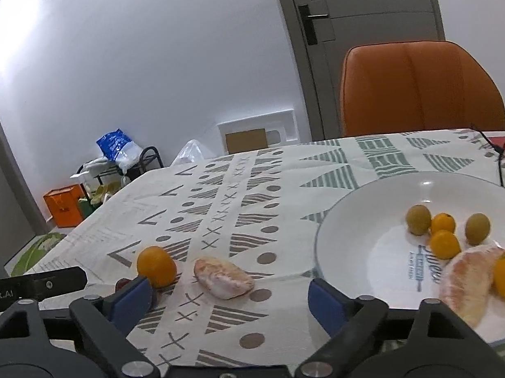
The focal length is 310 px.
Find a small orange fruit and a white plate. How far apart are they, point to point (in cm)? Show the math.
Small orange fruit: pixel (154, 262), depth: about 27.5 cm
White plate: pixel (366, 251), depth: about 23.8 cm
Offset in the image plane: about 18.5 cm
Depth offset = 27.5 - 23.8 = 3.7 cm
Distance = sqrt(offset in the image plane^2 + depth offset^2) = sqrt(18.5^2 + 3.7^2) = 18.9 cm
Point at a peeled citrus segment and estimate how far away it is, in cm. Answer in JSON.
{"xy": [465, 281], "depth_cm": 15.8}
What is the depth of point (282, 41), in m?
1.45
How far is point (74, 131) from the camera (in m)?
2.08
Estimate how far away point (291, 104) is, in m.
1.62
